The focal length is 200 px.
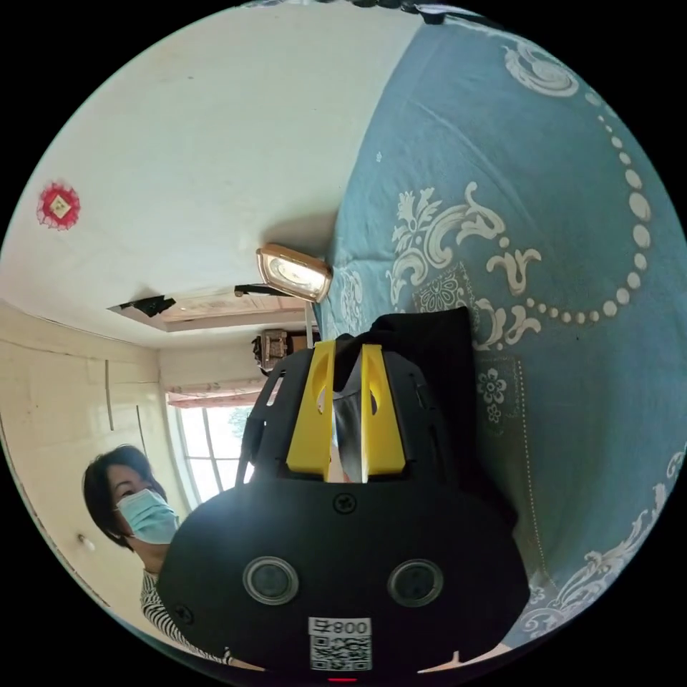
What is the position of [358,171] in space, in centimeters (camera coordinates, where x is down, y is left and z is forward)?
(-62.3, -4.4, 53.7)

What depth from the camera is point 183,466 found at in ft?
12.04

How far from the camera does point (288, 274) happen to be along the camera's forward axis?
1263 mm

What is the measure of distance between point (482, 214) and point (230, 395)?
4.78 metres

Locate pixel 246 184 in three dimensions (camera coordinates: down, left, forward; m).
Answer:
(-0.658, 0.396, 0.582)

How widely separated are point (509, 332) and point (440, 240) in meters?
0.19

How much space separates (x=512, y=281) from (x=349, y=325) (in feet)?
2.43

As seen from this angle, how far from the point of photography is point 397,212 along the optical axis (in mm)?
391

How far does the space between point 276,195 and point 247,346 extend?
3792mm

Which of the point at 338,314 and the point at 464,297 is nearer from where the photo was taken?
the point at 464,297

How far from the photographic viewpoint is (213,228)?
31.19 inches

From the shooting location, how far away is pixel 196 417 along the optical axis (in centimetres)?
392.3

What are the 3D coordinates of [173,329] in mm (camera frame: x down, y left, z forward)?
(-327, 2770, 2518)

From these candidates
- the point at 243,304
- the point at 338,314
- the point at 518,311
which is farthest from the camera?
the point at 243,304

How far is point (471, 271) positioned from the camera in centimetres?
24.1

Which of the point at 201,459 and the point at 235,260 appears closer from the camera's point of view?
the point at 235,260

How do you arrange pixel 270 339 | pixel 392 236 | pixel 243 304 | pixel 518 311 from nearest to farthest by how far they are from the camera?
1. pixel 518 311
2. pixel 392 236
3. pixel 243 304
4. pixel 270 339

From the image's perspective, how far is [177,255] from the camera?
3.005 ft

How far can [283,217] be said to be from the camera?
838 mm

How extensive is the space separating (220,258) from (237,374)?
135.21 inches

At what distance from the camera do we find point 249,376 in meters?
4.02

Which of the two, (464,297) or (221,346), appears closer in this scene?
(464,297)

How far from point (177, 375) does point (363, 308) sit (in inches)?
193.85
